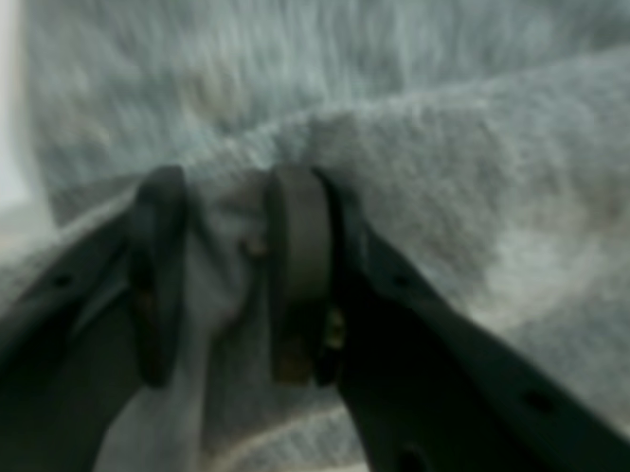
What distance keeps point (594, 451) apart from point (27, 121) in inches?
4.93

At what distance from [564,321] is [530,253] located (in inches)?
0.78

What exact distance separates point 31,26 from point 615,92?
0.130 metres

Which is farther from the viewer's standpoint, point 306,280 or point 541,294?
point 541,294

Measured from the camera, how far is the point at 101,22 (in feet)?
0.353

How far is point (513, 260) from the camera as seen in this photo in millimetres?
120

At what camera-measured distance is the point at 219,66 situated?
11.1 centimetres

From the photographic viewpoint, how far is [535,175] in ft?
0.374

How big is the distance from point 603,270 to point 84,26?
0.129 m

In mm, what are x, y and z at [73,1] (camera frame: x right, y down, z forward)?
(-54, -53, 108)

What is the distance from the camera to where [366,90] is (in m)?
0.115

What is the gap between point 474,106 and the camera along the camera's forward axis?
114 mm

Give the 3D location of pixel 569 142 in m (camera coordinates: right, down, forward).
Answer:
(0.052, -0.020, 0.115)

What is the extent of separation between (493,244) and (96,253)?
82 mm

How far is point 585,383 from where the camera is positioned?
0.128 m

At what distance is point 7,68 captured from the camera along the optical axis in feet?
0.380

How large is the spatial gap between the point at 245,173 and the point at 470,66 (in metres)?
0.054

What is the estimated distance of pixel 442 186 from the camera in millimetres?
114

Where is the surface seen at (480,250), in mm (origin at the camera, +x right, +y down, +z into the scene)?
(35, 3, 117)
